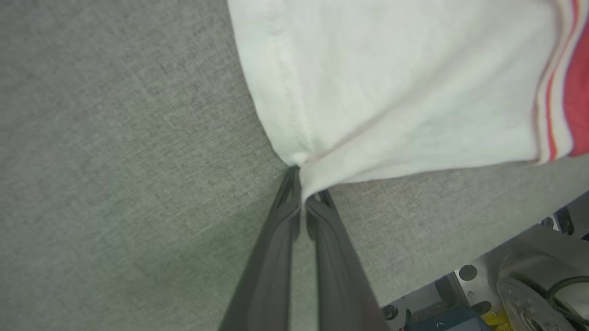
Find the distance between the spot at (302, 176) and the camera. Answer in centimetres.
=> Around 9.0 centimetres.
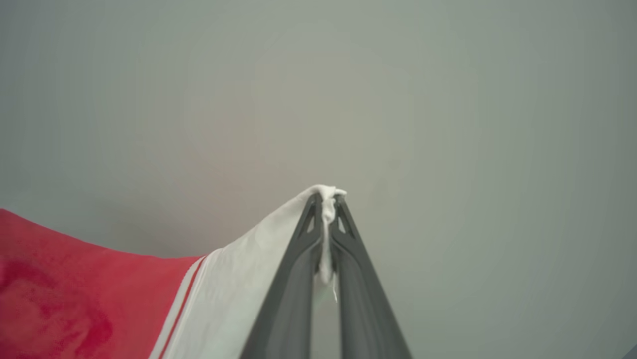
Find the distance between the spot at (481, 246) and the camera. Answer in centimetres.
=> Around 32.1 centimetres.
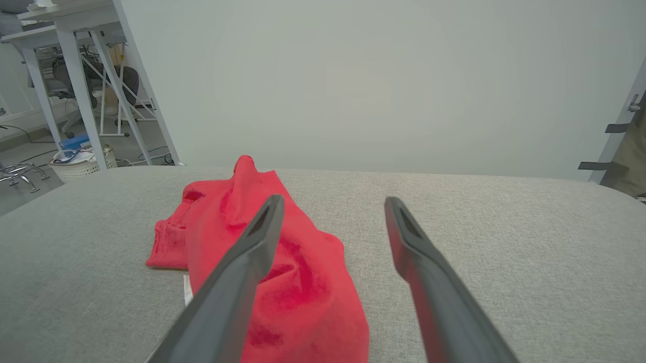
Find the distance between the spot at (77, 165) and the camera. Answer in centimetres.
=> Around 124.5 centimetres.
